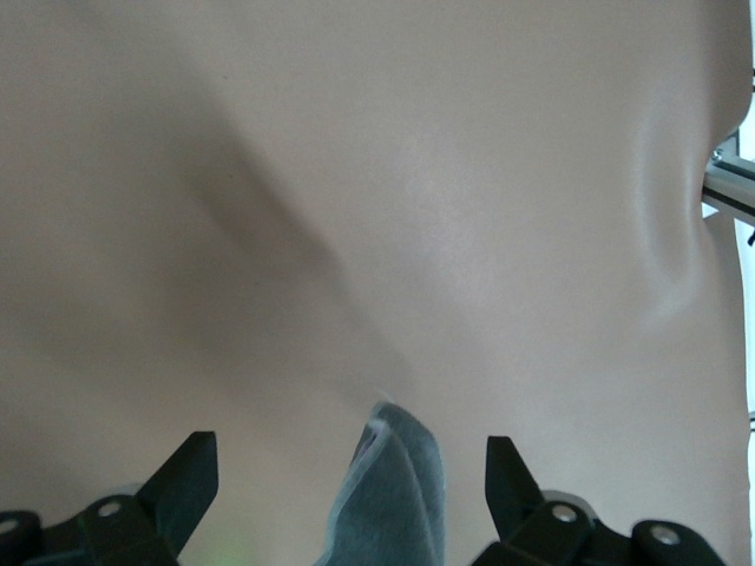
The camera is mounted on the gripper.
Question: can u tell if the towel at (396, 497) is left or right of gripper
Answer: My answer: right.

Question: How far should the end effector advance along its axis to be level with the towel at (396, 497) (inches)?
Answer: It's 2.4 in.

